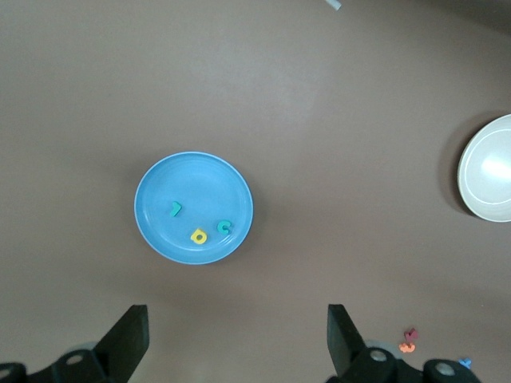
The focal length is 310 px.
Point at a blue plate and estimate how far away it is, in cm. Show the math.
Position in the image: (192, 195)
Edge pixels: (134, 207), (252, 207)
Size in pixels = 252 - 134 = 118 px
True size: about 19.8 cm
Depth = focal length * true size / size in pixels = 310 * 19.8 / 118 = 52.0 cm
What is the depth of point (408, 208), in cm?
57.5
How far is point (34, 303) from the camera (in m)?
0.566
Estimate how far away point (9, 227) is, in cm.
52.9
